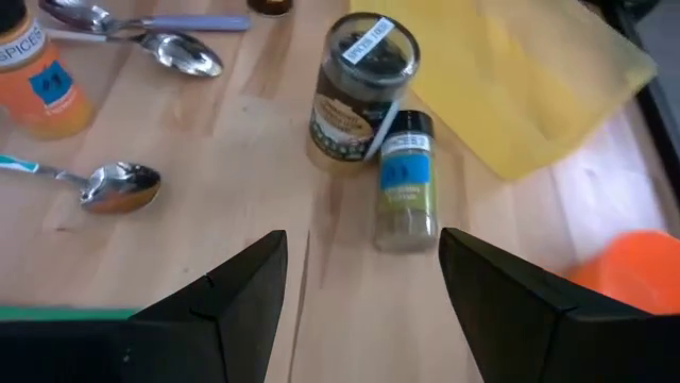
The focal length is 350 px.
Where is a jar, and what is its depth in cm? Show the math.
Location: (407, 227)
Edge pixels: (379, 181), (435, 181)
Size in the image = 435 - 379 = 56 px
Real size ≈ 3.9 cm
Depth = focal length · real size / size in the image = 350 · 3.9 / 56 = 24.4 cm
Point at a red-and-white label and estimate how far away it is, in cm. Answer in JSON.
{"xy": [19, 49], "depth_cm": 19.1}
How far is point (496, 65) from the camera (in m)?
0.38
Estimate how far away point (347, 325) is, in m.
0.23
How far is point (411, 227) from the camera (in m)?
0.23
